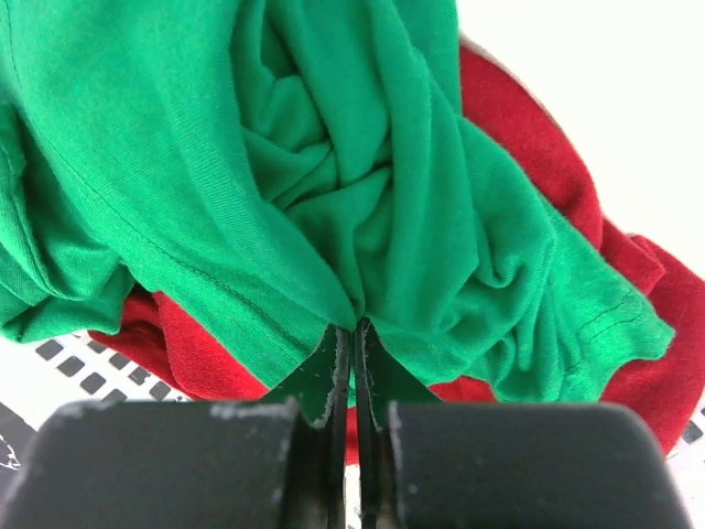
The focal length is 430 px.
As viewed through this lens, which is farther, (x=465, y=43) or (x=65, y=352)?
(x=65, y=352)

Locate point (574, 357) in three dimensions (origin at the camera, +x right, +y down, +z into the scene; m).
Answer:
(0.068, 0.027, 0.133)

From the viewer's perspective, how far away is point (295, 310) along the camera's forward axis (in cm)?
13.8

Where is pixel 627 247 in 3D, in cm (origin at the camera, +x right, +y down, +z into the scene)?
(8.6, -0.7, 13.6)

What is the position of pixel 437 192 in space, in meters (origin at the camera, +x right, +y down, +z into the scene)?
(0.022, -0.021, 0.117)

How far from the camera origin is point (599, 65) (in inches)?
4.64

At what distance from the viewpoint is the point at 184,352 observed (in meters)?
0.166

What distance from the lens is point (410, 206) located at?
0.116 meters

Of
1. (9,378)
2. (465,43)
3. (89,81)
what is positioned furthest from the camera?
(9,378)

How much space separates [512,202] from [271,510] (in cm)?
10.4

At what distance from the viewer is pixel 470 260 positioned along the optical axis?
0.118 metres

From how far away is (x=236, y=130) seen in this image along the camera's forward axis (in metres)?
0.098

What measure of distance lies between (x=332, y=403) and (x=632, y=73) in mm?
116

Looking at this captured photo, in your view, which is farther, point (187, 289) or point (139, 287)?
point (139, 287)

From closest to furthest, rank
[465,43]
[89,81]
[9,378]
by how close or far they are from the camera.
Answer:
[89,81] → [465,43] → [9,378]

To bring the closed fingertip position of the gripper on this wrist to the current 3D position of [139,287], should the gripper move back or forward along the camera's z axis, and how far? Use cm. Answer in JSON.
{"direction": "forward", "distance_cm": 2.5}

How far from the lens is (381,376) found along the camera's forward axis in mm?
90

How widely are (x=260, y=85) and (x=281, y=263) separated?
0.144ft

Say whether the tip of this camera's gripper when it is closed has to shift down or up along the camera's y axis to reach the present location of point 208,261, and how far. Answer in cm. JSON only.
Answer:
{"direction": "up", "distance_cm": 2.2}

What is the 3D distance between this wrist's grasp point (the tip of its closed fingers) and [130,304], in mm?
93

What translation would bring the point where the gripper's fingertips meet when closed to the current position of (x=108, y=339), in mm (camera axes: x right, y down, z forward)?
(-97, 9, 20)

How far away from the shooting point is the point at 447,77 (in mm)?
119

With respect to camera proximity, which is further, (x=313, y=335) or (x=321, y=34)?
(x=313, y=335)

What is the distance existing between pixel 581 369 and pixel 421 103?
0.310ft

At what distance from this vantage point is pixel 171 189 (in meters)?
0.113

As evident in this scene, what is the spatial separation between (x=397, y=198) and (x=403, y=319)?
0.117ft

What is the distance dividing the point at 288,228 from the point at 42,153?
83 millimetres
